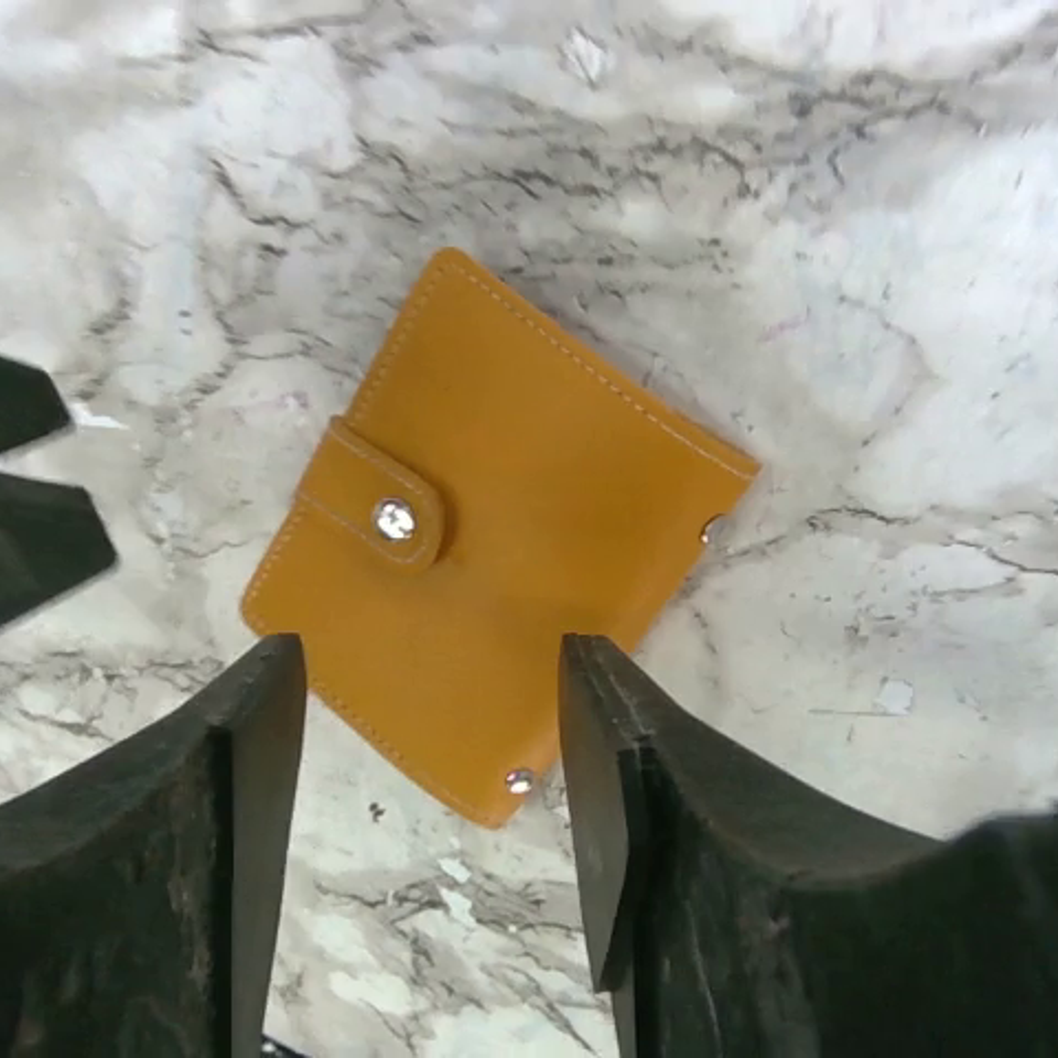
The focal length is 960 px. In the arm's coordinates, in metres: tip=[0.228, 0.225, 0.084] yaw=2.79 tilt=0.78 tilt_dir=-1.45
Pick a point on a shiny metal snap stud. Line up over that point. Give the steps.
Shiny metal snap stud: pixel (397, 523)
Where the gripper would land: (551, 577)
Offset right in the image ≈ -0.033 m
Offset up in the image ≈ 0.010 m
Image right, in the arm's axes = (cos(yaw), sin(yaw)) = (cos(2.79), sin(2.79)) = (-0.939, 0.344)
Image up, in the arm's axes = (-sin(yaw), cos(yaw)) = (-0.344, -0.939)
Move = offset right × image right + offset up × image up = -0.033 × (-0.939, 0.344) + 0.010 × (-0.344, -0.939) = (0.028, -0.021) m
New position = tip + move = (0.228, 0.225) + (0.028, -0.021) = (0.256, 0.204) m
Distance to move = √(0.028² + (-0.021)²) = 0.035 m
Lined up before moving (within 0.02 m)? 0.035 ≥ 0.02, so no
